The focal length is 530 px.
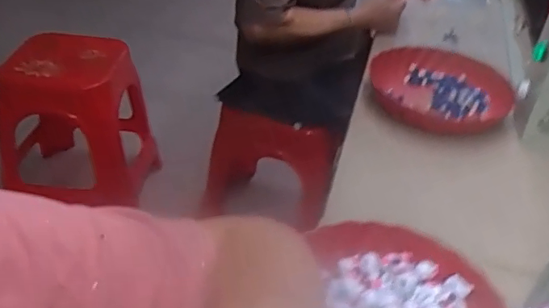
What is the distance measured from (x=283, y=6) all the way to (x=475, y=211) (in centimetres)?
51.3

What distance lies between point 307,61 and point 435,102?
0.383 m

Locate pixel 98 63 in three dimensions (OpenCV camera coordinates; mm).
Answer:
(-496, -256, 1490)

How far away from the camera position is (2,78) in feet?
4.502

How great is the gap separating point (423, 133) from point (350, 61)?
39.4 cm

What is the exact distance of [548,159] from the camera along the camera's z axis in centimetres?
86.8

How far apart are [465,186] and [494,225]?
0.097 meters

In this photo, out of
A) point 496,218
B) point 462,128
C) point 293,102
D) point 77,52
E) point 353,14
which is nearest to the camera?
point 462,128

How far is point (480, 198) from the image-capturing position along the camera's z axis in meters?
0.945

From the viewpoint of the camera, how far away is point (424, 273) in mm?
585

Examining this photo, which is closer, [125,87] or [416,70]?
[416,70]

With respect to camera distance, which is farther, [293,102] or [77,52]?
[77,52]

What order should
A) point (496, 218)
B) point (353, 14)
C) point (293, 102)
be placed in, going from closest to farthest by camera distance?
point (496, 218) < point (353, 14) < point (293, 102)

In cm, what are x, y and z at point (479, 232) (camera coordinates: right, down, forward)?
(37.8, 14.5, 97.4)

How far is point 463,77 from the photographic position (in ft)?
3.181

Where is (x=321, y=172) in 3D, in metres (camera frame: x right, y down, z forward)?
(0.115, 0.044, 1.284)

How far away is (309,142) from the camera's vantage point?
126.4 cm

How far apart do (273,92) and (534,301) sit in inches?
33.31

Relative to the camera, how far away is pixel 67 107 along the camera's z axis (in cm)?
138.3

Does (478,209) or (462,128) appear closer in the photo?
(462,128)

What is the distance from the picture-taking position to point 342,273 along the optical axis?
61.8 centimetres

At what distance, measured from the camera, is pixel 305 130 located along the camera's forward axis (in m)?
1.251

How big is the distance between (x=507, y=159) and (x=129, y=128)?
1256mm
